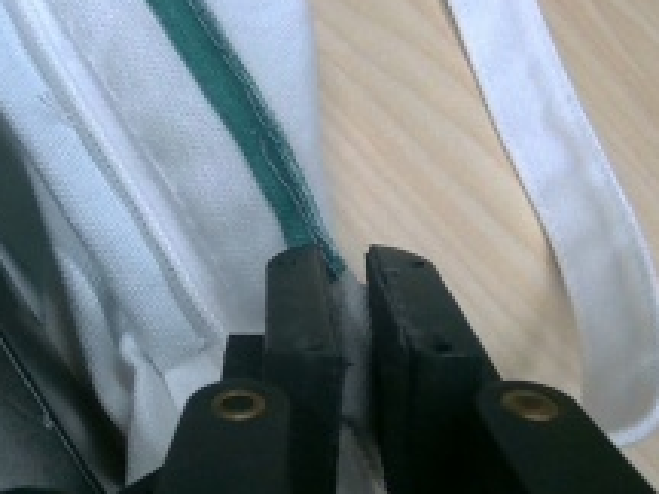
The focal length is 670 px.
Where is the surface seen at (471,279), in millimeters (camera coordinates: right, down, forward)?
(39, 9, 189)

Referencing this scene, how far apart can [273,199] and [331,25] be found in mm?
102

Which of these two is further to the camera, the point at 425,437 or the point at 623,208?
the point at 623,208

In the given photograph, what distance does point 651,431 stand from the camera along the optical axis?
19.3cm

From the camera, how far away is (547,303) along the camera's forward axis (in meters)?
0.195

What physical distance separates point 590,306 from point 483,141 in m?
0.057

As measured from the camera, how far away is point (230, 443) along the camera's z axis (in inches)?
2.46

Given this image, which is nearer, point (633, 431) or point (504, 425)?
point (504, 425)

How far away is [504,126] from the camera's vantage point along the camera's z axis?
0.205 meters

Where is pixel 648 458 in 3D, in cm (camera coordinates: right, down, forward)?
(8.9, 6.0, 19.1)

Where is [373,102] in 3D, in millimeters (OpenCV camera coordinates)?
(12, -42, 194)

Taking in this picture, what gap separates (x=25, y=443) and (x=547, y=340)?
152mm

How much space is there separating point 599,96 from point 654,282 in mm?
63

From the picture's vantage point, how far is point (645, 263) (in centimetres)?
20.1

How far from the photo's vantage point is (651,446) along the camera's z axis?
0.633 feet

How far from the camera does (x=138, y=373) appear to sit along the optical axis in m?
0.116

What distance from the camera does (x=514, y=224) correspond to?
0.198 meters

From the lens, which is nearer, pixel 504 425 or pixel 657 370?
pixel 504 425

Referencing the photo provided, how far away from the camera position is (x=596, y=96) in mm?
220

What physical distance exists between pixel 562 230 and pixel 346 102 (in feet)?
0.245

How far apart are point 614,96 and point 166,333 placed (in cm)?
17.4
